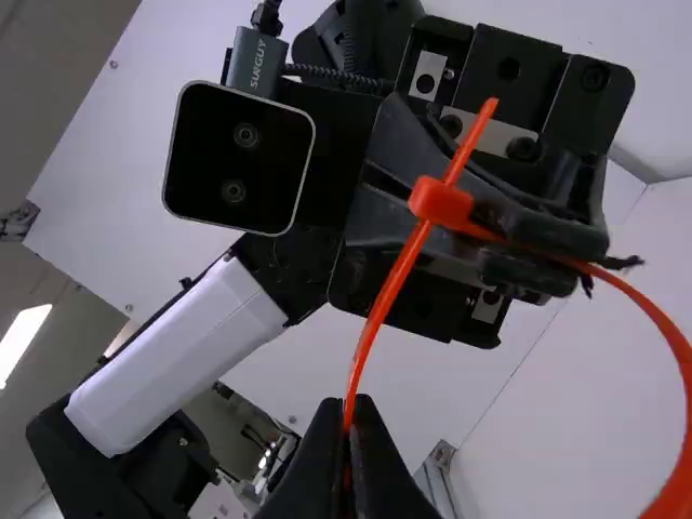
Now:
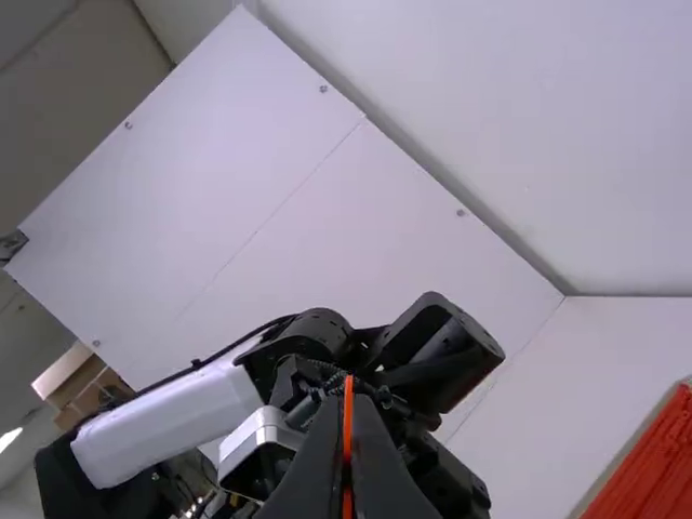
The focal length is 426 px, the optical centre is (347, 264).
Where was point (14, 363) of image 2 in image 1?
[85, 339]
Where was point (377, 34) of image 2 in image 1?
out of view
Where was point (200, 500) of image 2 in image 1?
[273, 444]
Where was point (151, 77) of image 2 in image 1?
hidden
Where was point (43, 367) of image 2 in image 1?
[111, 339]
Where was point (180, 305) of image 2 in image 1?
[205, 256]
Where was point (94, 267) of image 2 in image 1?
[110, 229]
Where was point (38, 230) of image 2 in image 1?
[46, 198]
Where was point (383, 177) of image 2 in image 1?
hidden
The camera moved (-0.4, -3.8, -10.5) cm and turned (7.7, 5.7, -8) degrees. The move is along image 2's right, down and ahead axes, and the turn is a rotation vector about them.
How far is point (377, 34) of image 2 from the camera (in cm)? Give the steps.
Match in image 1: out of view, so can't triangulate
Estimated depth ≈ 72.3 cm
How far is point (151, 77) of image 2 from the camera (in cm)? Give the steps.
Match in image 1: hidden, so can't triangulate
Estimated depth ≈ 222.2 cm
